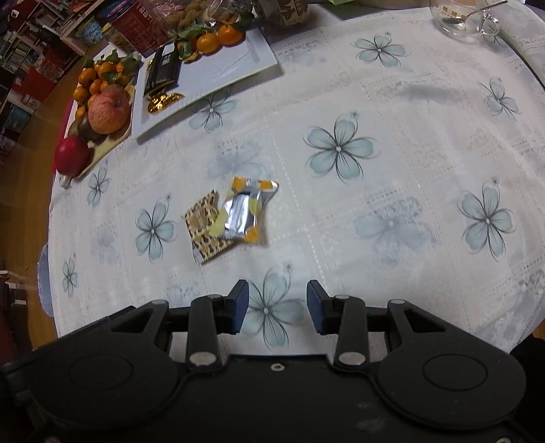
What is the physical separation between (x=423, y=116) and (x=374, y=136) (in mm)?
69

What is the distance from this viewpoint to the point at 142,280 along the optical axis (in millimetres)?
292

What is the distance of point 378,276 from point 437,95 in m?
0.23

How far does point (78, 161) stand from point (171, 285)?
0.32 meters

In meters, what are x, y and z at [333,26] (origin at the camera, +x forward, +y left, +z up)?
(0.298, -0.083, 0.305)

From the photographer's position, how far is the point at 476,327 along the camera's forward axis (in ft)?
0.59

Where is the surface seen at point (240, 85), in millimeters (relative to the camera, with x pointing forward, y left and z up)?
(313, 54, 193)

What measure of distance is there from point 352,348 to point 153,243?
29.9 centimetres

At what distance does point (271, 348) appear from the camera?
0.761 ft

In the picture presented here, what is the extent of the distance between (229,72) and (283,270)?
287 mm

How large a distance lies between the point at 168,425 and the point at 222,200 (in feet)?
0.85

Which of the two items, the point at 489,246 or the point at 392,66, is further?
the point at 392,66

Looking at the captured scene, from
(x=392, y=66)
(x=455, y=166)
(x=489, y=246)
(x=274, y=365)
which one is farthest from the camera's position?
(x=392, y=66)

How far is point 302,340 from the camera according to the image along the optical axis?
22.6 centimetres

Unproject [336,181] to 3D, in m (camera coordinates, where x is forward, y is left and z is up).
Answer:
(0.250, -0.058, 0.044)

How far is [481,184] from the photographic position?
20.5 cm

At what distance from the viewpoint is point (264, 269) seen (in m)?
0.25

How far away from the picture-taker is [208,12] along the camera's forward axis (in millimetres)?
304

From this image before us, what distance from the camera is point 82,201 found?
36.8 cm

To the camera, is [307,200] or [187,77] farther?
[187,77]

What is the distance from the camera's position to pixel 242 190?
270 millimetres

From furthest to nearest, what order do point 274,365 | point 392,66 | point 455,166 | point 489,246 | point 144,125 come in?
point 144,125
point 392,66
point 455,166
point 489,246
point 274,365

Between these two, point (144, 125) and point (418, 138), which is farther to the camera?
point (144, 125)
